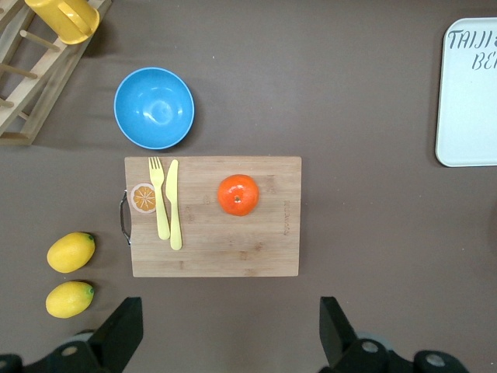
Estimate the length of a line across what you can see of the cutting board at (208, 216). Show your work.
Physical span ≈ 32.1 cm
Edge pixels: (130, 216), (299, 216)
Span in the image = 299 − 130 = 169 px
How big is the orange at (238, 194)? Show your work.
Physical span ≈ 7.1 cm
Edge pixels: (238, 174), (238, 215)
Span in the image = 215 − 174 = 41 px
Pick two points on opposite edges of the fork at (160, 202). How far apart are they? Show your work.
Physical span ≈ 15.7 cm
Edge pixels: (154, 157), (166, 239)
Span in the image = √((166 − 154)² + (239 − 157)²) = 83 px
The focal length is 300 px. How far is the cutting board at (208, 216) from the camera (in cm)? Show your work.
Distance = focal length × physical span ÷ span in the image = 300 × 32.1 ÷ 169 = 57.0 cm
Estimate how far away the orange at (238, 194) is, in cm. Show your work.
Distance = focal length × physical span ÷ span in the image = 300 × 7.1 ÷ 41 = 52.0 cm
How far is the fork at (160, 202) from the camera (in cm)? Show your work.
Distance = focal length × physical span ÷ span in the image = 300 × 15.7 ÷ 83 = 56.7 cm
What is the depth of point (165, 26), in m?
0.53
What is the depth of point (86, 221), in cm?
58.5
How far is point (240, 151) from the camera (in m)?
0.57
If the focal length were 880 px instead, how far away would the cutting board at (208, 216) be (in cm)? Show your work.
Distance = focal length × physical span ÷ span in the image = 880 × 32.1 ÷ 169 = 167.1 cm
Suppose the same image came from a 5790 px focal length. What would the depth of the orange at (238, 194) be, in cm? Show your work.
Distance = focal length × physical span ÷ span in the image = 5790 × 7.1 ÷ 41 = 1002.7 cm
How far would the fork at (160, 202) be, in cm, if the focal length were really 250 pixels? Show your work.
Distance = focal length × physical span ÷ span in the image = 250 × 15.7 ÷ 83 = 47.3 cm
